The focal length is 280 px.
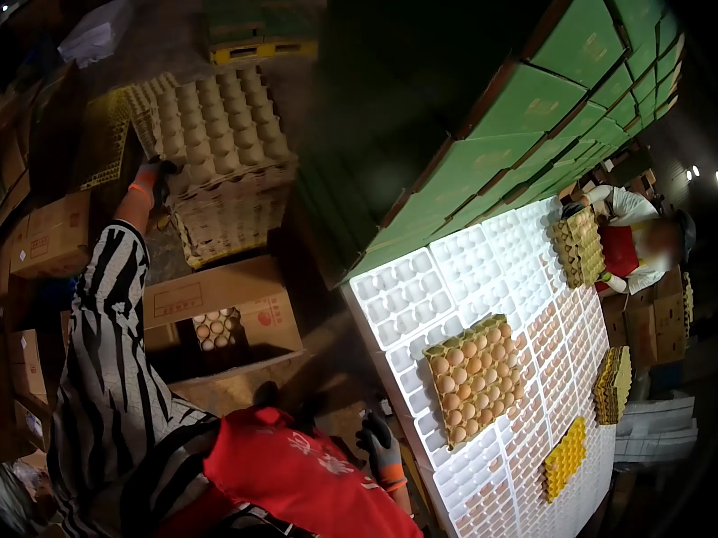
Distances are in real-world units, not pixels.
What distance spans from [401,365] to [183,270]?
1261mm

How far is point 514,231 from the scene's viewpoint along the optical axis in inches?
35.22

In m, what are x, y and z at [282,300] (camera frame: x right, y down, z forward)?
(-0.218, 0.090, 0.768)

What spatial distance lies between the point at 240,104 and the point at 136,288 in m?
0.431

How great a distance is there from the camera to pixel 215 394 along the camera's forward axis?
3.516ft

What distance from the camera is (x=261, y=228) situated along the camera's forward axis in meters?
0.817

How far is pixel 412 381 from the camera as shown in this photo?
660mm

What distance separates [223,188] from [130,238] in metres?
0.258

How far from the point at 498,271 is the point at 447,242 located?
213 mm

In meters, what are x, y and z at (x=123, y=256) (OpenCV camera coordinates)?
(-0.306, -0.013, 0.262)

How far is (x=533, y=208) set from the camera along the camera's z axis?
3.344 feet

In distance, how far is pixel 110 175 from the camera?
3.494ft

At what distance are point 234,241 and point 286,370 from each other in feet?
2.582

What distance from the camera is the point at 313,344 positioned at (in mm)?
1360

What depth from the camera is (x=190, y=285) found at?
0.668 m

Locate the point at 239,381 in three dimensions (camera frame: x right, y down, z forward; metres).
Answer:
(-0.573, 0.560, 1.180)

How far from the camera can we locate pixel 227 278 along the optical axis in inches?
28.05
